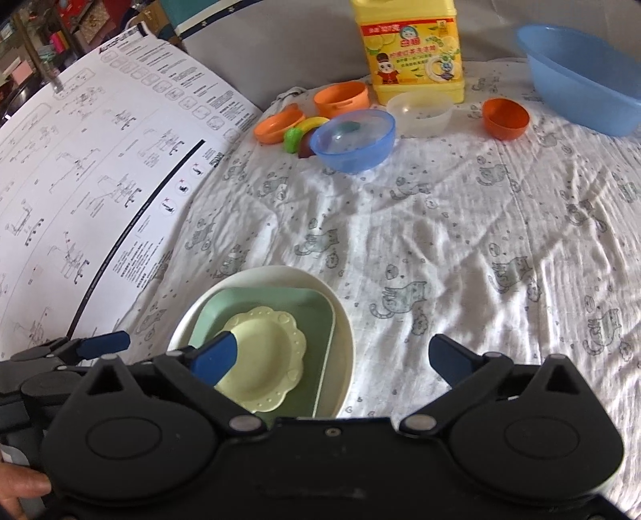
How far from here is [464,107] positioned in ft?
1.254

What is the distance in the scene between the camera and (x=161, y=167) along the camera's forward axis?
1.504ft

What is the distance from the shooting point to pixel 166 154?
0.470m

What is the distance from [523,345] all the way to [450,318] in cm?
6.4

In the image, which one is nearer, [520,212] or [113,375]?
[113,375]

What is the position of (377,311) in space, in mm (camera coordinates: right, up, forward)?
(38, -39, 240)

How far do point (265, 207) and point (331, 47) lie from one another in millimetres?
407

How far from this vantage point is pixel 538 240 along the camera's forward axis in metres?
0.230

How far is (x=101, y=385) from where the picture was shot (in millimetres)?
61

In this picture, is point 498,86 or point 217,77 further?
point 217,77

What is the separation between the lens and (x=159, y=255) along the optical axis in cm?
41.9

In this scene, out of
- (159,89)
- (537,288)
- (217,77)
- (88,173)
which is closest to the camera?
(537,288)

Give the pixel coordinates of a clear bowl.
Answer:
[419, 112]

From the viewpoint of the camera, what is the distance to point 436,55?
33.7 cm

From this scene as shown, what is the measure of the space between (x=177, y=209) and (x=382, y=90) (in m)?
0.396

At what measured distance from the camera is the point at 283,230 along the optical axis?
1.096ft

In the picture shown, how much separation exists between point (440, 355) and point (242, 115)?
696 millimetres

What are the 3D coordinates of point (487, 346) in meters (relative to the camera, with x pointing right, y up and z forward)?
(0.116, -0.061, 0.194)
